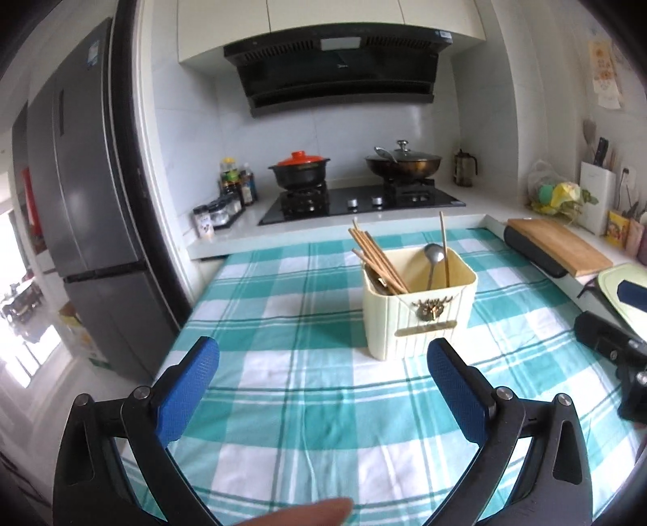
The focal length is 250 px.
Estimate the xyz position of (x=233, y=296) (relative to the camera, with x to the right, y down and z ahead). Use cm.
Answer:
(-21.3, 6.9, 57.5)

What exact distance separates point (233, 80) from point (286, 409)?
4.577 ft

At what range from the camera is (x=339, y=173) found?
3.983 feet

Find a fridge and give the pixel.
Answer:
[81,202]

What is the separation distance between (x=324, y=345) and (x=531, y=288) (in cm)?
48.9

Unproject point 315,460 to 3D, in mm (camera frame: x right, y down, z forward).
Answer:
(-7, 230, 234)

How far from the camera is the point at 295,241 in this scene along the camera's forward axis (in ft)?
2.500

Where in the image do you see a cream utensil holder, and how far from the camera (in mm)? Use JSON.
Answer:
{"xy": [421, 312], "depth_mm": 309}

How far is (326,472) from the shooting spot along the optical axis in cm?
21.8

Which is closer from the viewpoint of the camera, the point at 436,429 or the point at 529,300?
the point at 436,429

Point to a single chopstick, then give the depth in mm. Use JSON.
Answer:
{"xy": [444, 247], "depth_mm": 391}

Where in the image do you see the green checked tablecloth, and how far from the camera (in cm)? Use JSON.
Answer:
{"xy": [307, 405], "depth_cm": 30.9}

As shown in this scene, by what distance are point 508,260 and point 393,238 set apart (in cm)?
35.2

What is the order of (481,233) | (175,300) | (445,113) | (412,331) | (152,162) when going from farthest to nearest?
1. (445,113)
2. (175,300)
3. (481,233)
4. (152,162)
5. (412,331)

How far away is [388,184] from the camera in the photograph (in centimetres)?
98.9

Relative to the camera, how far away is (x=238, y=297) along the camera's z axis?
572 millimetres

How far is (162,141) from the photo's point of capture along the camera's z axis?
2.015 ft

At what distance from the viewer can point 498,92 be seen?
633 millimetres

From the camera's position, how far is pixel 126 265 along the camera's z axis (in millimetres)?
749

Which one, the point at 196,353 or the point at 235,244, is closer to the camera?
the point at 196,353

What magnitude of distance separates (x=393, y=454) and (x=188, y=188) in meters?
0.965
